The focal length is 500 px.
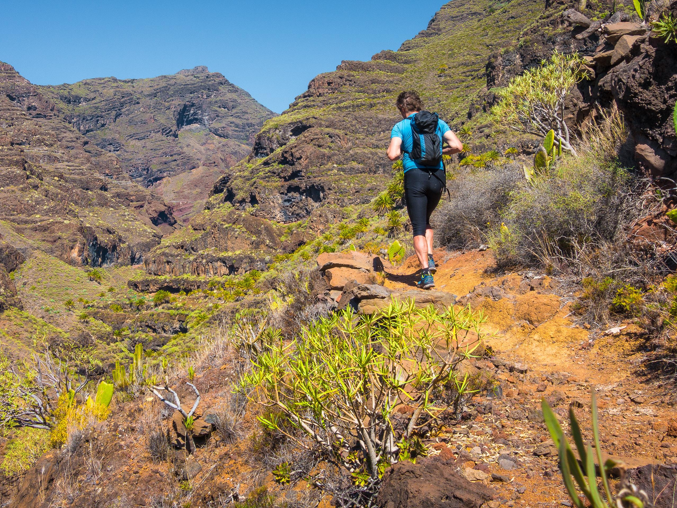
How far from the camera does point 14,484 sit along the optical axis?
21.0 feet

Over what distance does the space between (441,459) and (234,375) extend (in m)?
3.34

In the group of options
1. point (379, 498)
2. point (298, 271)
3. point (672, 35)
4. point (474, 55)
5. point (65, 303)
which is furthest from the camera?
point (474, 55)

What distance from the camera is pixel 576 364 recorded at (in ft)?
12.2

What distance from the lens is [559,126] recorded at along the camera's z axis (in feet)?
32.7

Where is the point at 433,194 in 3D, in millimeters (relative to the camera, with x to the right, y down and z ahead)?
(998, -662, 5438)

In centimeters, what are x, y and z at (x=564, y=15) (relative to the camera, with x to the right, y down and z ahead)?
(628, -673, 1412)

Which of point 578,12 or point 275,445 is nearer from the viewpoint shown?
point 275,445

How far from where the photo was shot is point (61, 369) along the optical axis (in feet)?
28.6

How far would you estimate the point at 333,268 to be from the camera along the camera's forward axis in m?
6.51

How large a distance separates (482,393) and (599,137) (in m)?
4.47

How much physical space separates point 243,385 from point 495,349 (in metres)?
1.99

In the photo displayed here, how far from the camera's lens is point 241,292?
1500 centimetres

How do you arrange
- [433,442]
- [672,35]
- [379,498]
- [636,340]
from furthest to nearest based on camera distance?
[672,35] → [636,340] → [433,442] → [379,498]

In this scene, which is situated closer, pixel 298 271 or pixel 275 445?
pixel 275 445

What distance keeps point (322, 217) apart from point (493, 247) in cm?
5863

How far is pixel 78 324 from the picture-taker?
58067 millimetres

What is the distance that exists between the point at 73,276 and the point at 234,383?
82.8m

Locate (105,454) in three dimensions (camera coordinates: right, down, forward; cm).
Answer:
(-247, 208, 521)

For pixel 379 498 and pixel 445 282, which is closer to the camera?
pixel 379 498

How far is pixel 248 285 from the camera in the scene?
1700cm

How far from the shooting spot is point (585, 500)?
257cm

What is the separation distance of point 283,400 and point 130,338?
182ft
